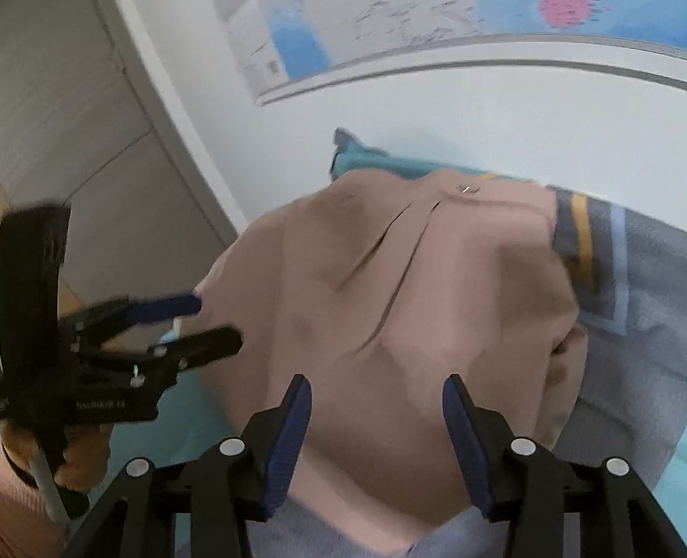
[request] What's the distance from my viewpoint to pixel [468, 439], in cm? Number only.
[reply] 8.0
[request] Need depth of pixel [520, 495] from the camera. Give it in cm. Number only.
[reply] 5.4
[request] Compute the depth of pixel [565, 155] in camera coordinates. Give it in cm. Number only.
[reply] 18.1
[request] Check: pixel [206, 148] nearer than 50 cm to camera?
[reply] No.
